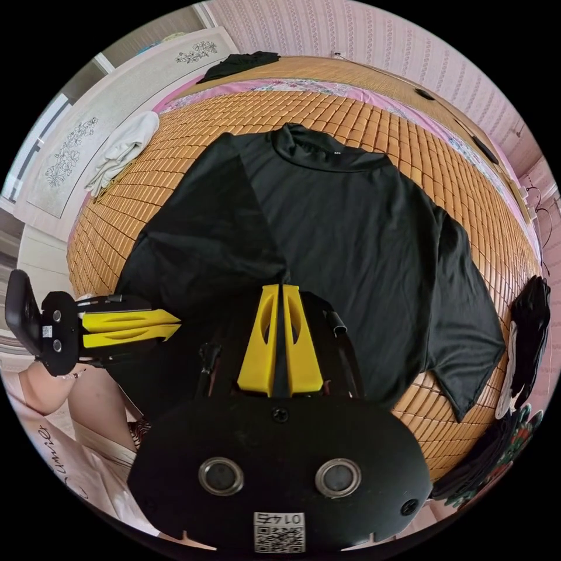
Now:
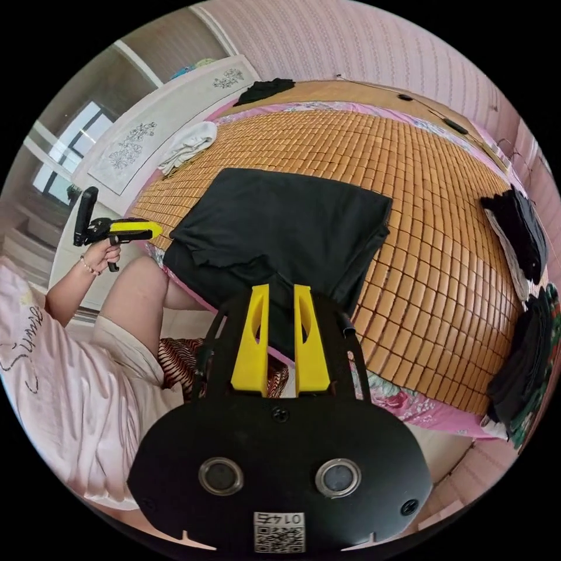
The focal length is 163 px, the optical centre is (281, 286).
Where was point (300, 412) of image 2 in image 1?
on the gripper
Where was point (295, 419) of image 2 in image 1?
on the gripper
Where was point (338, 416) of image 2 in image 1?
on the gripper
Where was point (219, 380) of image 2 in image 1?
on the gripper
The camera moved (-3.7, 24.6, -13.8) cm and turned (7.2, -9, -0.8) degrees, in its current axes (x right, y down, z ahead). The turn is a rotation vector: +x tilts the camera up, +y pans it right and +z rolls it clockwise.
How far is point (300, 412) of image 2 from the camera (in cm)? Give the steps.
Match in image 1: it moves with the camera, so can't triangulate
Depth by eye: about 4.4 cm
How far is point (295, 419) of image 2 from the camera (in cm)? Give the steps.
Match in image 1: it moves with the camera, so can't triangulate
Depth by eye: about 4.2 cm
